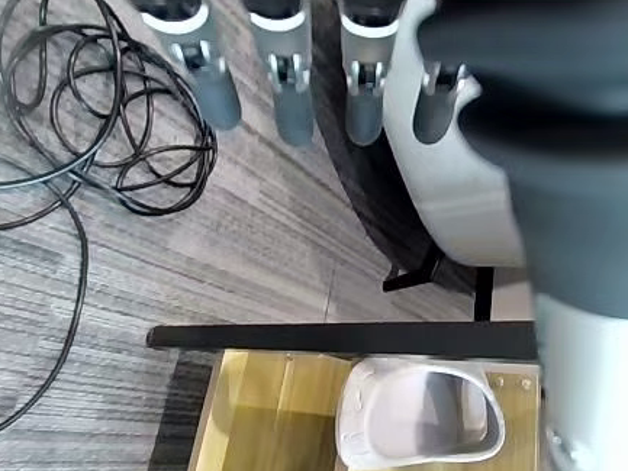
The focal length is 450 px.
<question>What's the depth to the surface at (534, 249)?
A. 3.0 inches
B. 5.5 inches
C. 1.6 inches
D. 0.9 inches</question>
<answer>A. 3.0 inches</answer>
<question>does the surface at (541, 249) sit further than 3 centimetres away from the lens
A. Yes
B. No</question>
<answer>A. Yes</answer>
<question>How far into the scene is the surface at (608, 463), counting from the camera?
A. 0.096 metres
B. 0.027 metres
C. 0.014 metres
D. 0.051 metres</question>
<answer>A. 0.096 metres</answer>
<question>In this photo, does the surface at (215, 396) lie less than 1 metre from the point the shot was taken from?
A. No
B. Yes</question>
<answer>B. Yes</answer>
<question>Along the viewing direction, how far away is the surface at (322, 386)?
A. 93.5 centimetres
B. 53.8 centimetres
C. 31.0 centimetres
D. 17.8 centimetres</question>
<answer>B. 53.8 centimetres</answer>
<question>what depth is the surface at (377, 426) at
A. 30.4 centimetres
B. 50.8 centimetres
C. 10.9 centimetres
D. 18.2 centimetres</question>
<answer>A. 30.4 centimetres</answer>
